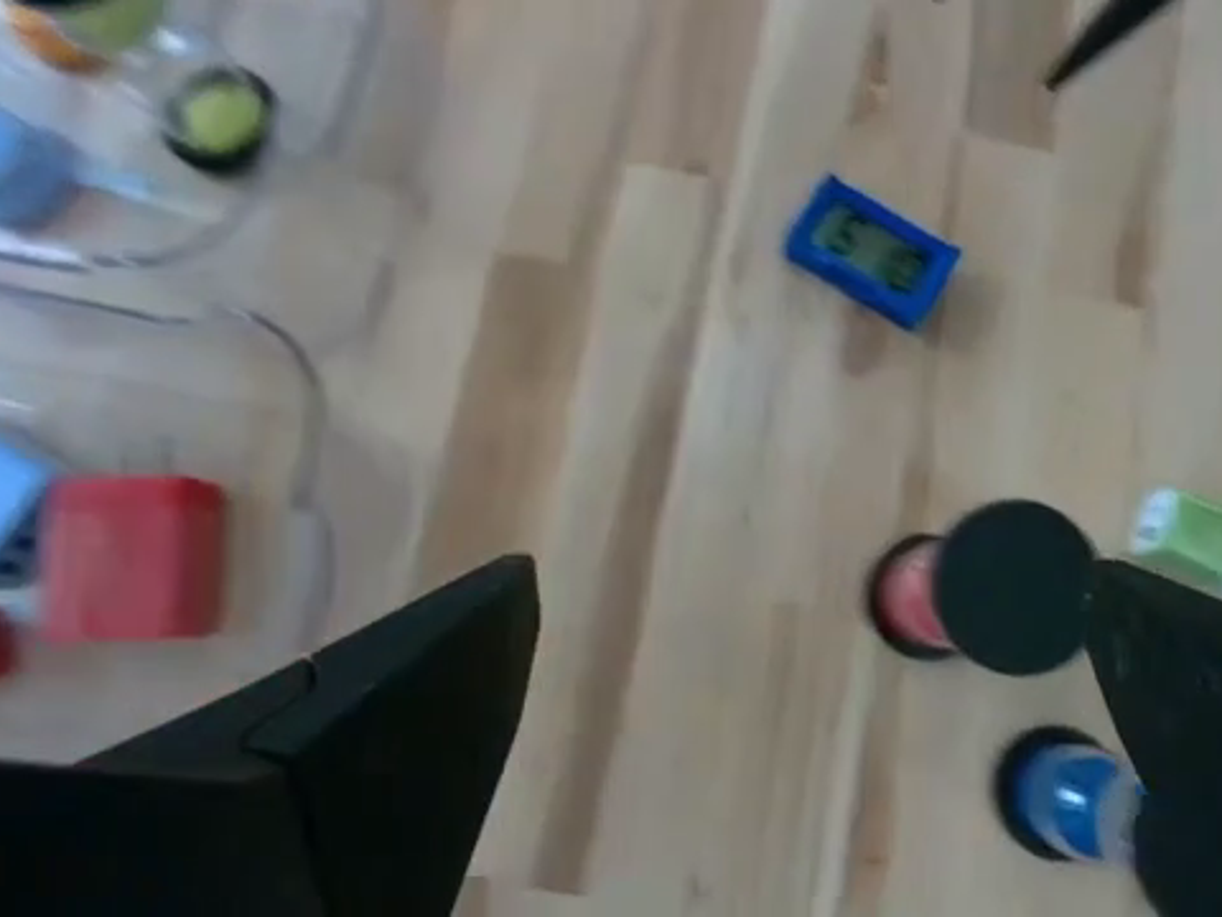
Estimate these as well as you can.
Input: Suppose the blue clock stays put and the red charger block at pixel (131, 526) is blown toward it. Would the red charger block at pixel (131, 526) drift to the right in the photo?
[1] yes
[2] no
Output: [1]
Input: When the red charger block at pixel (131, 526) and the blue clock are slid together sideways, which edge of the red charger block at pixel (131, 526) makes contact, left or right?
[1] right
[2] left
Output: [1]
